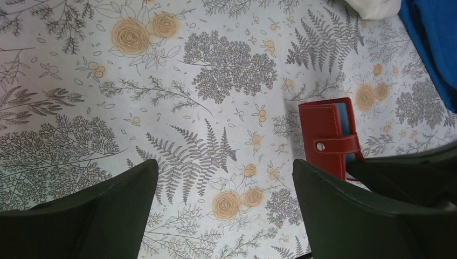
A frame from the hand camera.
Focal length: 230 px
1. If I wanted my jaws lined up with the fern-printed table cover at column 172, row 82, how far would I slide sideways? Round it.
left 7 cm
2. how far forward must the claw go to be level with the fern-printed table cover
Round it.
roughly 14 cm
